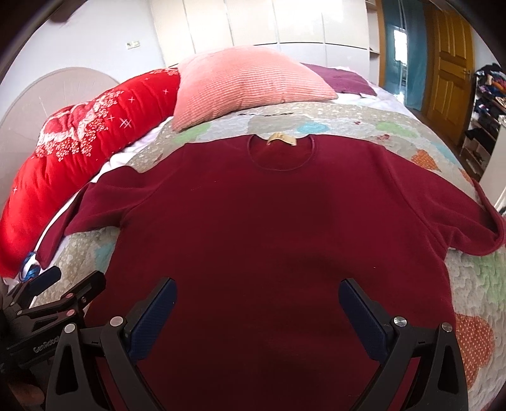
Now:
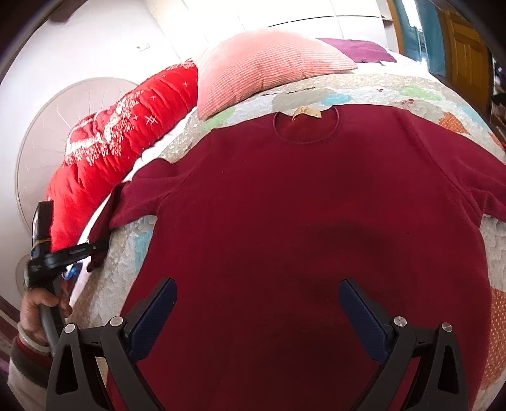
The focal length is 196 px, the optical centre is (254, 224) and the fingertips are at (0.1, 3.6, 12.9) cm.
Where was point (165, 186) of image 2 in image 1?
[132, 196]
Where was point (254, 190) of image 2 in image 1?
[222, 213]
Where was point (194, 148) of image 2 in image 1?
[164, 160]
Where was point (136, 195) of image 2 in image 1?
[100, 202]
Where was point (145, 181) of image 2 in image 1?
[110, 189]
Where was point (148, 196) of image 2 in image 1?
[112, 205]
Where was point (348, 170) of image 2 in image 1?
[318, 202]
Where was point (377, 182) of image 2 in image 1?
[347, 215]
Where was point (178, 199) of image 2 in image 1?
[143, 213]
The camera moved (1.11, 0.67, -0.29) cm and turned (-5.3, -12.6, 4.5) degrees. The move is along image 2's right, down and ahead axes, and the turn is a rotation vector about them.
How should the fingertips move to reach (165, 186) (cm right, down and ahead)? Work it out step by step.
Same point in image 1: (132, 196)
Lens distortion: too large to triangulate
Depth by eye ≈ 26.4 cm
Right of the camera ≈ -13.0 cm
Down from the camera ≈ -5.7 cm
Offset = (right, down, depth) - fingertips = (-13.0, -5.7, 26.4) - (0.1, 3.6, 12.9) = (-13.1, -9.3, 13.5) cm
Would closing now pinch that exact spot? no
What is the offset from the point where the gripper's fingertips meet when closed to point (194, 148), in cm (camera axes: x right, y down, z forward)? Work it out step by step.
Same point in image 1: (164, 160)
Lens distortion: too large to triangulate
Depth by eye ≈ 31.1 cm
Right of the camera ≈ -10.3 cm
Down from the camera ≈ -13.2 cm
Offset = (right, down, depth) - fingertips = (-10.3, -13.2, 31.1) - (0.1, 3.6, 12.9) = (-10.4, -16.8, 18.2) cm
Would closing now pinch that exact spot? no
